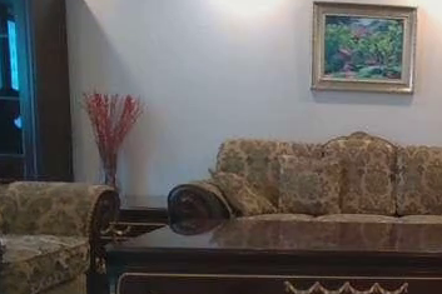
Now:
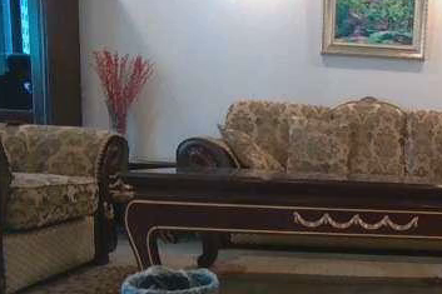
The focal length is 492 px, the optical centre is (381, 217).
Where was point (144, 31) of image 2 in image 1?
[133, 70]
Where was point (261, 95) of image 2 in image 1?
[251, 133]
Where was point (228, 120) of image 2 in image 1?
[219, 160]
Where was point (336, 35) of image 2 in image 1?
[325, 71]
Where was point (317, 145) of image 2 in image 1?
[308, 184]
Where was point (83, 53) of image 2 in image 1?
[72, 93]
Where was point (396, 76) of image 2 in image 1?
[385, 111]
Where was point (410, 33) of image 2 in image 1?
[398, 67]
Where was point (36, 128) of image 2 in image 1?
[27, 185]
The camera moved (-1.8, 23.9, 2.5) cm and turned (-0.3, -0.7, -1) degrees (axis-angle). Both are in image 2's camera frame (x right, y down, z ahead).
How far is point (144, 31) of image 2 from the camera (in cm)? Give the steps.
Match in image 1: (133, 70)
Lens distortion: small
With the camera's turn undone = (133, 70) rotated by (0.3, 0.7, 1) degrees = (143, 64)
Shift in y = 64 − 31 = 33 px
Pixels from centre = 64 − 217 = -153 px
Depth = (focal length × move down − pixels from centre × move ahead) ÷ shift = (492 × 23.9 − (-153) × 2.5) ÷ 33 = (11758.8 − (-382.5)) ÷ 33 = 12141.3 ÷ 33 = 367.9 cm
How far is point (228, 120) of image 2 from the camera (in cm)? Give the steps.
Match in image 1: (219, 160)
Lens distortion: small
With the camera's turn undone = (219, 160) rotated by (0.3, 0.7, 1) degrees = (227, 155)
Shift in y = 155 − 120 = 35 px
Pixels from centre = 155 − 217 = -62 px
Depth = (focal length × move down − pixels from centre × move ahead) ÷ shift = (492 × 23.9 − (-62) × 2.5) ÷ 35 = (11758.8 − (-155)) ÷ 35 = 11913.8 ÷ 35 = 340.4 cm
